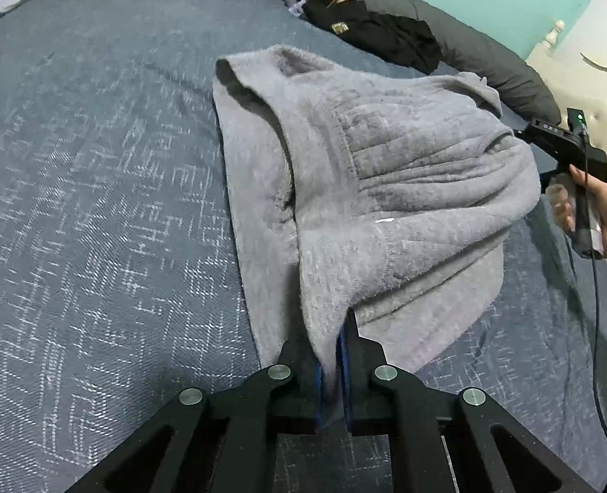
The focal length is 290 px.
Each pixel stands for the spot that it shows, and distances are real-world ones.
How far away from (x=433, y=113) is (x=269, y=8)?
530 millimetres

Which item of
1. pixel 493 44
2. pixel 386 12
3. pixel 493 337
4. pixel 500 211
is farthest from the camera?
pixel 493 44

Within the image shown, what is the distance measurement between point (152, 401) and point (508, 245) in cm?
33.5

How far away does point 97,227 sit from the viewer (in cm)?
12.4

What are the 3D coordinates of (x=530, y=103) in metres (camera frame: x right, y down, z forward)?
(0.843, -0.540, 0.729)

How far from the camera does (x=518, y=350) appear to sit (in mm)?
191

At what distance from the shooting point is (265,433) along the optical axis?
0.056m

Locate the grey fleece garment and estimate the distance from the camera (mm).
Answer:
(376,182), 158 mm

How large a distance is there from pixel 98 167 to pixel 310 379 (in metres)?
0.168

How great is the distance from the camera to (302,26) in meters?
0.422

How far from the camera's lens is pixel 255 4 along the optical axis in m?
0.438

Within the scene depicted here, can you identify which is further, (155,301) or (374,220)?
(374,220)

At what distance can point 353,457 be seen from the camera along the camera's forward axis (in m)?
0.109

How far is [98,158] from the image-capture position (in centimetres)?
14.2

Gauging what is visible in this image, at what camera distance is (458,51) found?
25.58 inches

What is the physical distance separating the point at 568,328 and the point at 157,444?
1.360 ft

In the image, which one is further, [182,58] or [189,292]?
[182,58]

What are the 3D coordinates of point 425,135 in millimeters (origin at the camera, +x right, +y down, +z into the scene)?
(72, -66, 152)

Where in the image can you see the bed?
(73,201)
